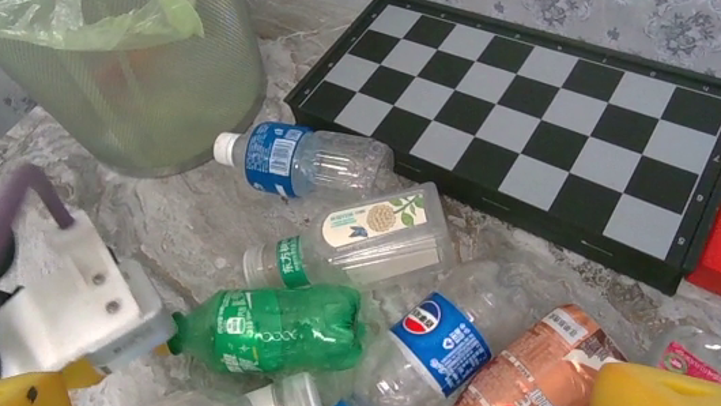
In image pixel coordinates, with x growing rightward, does the Pepsi bottle @ (479, 311) have a smaller x value than the blue-labelled bottle @ (289, 161)? -> no
If the green bottle @ (271, 331) were moved slightly rightward in the frame, would it get farther from the Pepsi bottle @ (479, 311) in the image? -> no
